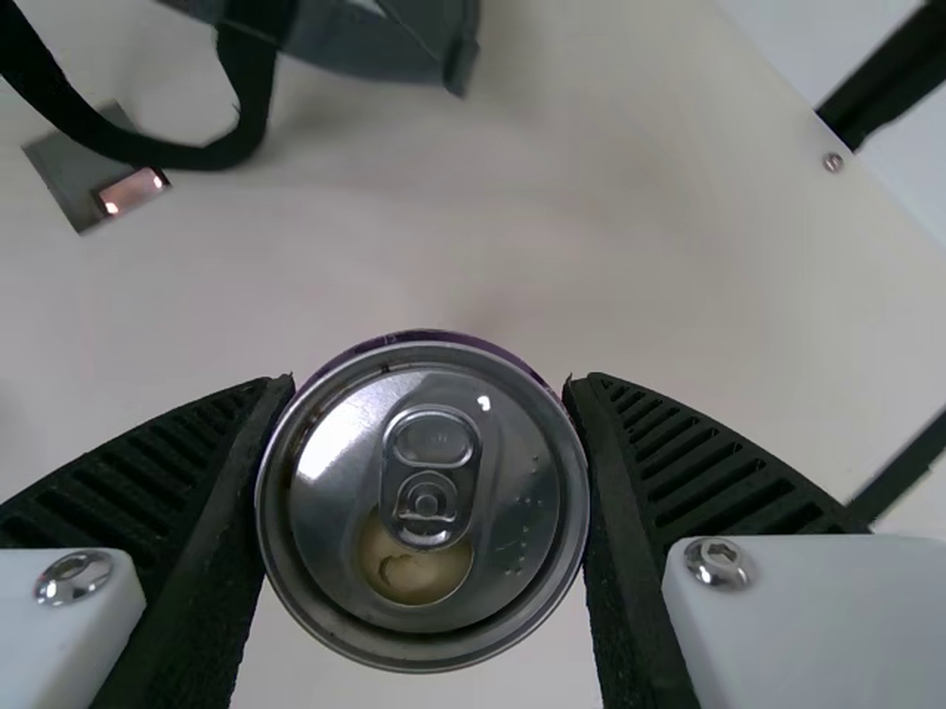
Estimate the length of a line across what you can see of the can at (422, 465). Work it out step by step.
True size: about 5.5 cm
Endpoints: (422, 331), (422, 672)
Apparent size = 672 - 331 = 341 px
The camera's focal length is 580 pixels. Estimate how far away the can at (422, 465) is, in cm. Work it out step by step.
Distance = focal length * true size / apparent size = 580 * 5.5 / 341 = 9.4 cm
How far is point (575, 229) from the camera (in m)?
0.357
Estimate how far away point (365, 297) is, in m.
0.335
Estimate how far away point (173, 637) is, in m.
0.063
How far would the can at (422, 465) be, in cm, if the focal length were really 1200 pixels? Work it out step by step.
Distance = focal length * true size / apparent size = 1200 * 5.5 / 341 = 19.4 cm
